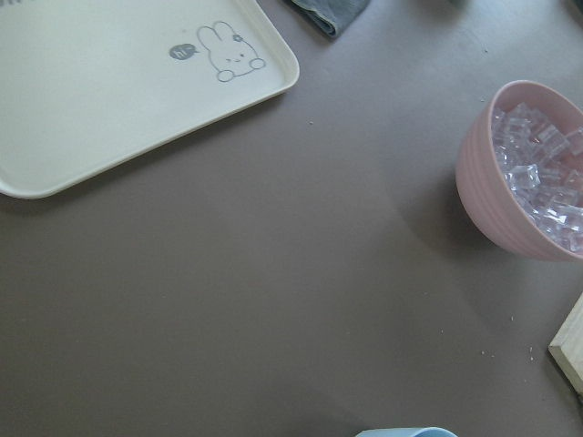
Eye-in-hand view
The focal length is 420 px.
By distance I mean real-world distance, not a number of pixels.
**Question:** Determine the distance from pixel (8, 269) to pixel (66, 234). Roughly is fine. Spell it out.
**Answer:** Four centimetres

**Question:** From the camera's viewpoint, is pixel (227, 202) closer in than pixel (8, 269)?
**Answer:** No

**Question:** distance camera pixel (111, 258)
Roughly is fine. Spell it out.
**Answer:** Thirty-two centimetres

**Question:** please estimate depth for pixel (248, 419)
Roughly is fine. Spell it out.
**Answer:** Thirty-two centimetres

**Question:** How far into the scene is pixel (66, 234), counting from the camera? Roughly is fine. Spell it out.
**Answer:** Thirty-two centimetres

